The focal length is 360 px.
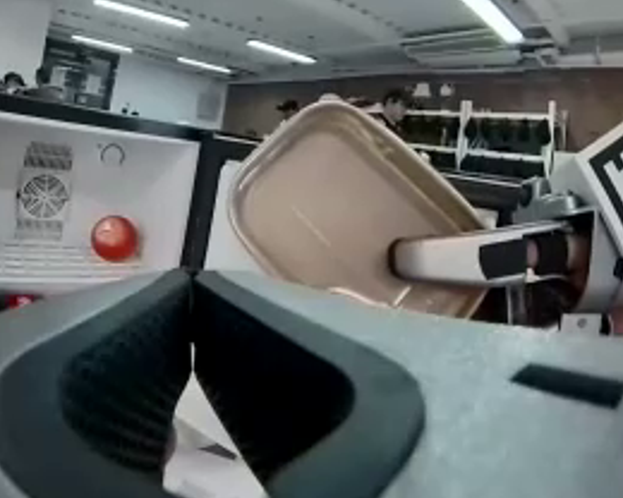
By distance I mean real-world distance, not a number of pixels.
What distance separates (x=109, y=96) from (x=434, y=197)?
4.58 m

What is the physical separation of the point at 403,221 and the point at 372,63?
483.3 centimetres

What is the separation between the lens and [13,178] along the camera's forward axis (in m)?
0.49

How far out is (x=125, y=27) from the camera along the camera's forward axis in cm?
329.2

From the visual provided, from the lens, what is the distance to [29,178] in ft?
1.67

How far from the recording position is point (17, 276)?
0.46 m

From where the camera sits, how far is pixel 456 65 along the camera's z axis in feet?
13.99

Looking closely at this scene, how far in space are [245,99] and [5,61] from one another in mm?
3274

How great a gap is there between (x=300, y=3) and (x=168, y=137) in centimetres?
365.5

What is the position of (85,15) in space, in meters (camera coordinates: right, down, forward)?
(-2.567, -2.610, 3.020)

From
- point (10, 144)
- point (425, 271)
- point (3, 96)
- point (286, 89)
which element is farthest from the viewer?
point (286, 89)

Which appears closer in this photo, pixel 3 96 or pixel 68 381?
pixel 68 381

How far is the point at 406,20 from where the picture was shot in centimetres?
380.3

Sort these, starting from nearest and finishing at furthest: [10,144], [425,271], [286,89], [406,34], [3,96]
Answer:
1. [425,271]
2. [3,96]
3. [10,144]
4. [406,34]
5. [286,89]

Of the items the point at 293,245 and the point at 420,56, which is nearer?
the point at 293,245

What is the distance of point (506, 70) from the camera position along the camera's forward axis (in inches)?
159.49

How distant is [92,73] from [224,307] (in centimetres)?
462.1

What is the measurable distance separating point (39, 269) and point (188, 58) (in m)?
4.13

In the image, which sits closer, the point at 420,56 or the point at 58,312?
the point at 58,312

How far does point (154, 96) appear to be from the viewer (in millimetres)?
3880

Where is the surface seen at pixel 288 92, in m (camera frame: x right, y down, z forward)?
(-0.220, -2.015, 4.530)

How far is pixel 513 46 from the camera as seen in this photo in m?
3.72

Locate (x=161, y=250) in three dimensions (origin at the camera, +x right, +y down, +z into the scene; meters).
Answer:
(-0.245, 0.013, 0.596)
